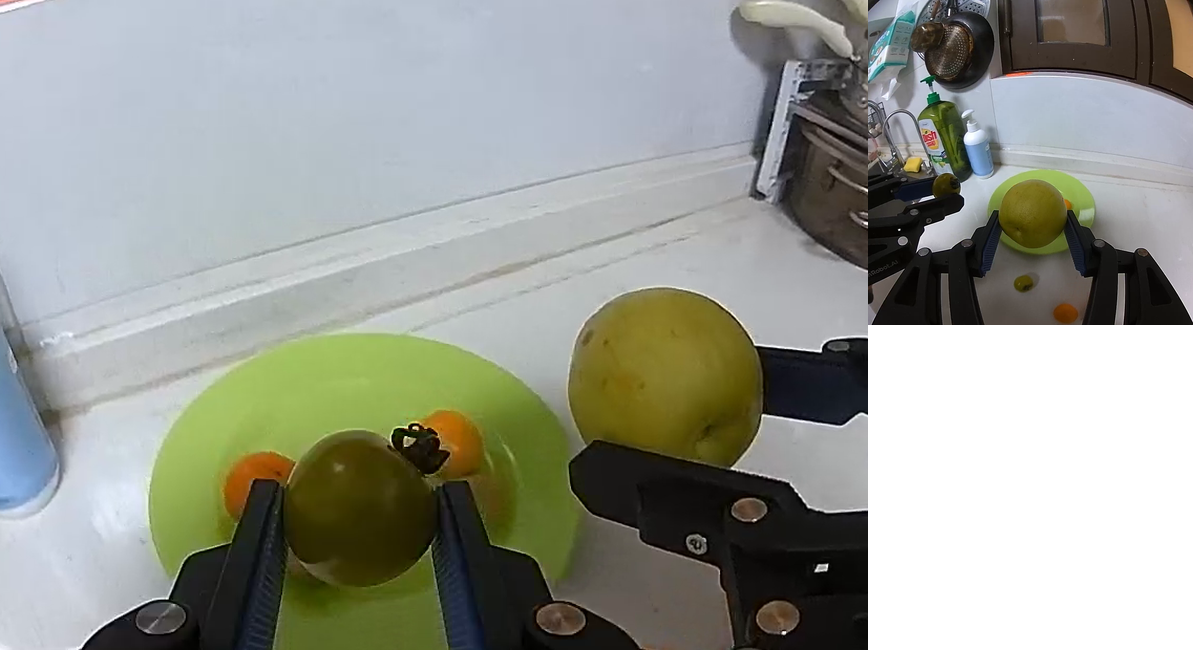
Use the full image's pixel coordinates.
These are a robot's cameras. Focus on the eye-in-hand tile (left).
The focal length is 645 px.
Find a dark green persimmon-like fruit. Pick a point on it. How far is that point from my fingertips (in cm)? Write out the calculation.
Where the fingertips would meet: pixel (356, 501), depth ~ 13.1 cm
Dark green persimmon-like fruit: pixel (357, 509), depth ~ 10.7 cm
Forward = object depth - fingertip depth = 10.7 - 13.1 = -2.4 cm
Right of the fingertips ~ 0.0 cm
Down from the fingertips ~ -0.5 cm
Distance = sqrt(forward**2 + right**2 + down**2) = sqrt((-2.4)**2 + 0.0**2 + (-0.5)**2) = 2.5 cm
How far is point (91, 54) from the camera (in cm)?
29.0
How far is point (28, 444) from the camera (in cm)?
30.2
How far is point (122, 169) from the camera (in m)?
0.335
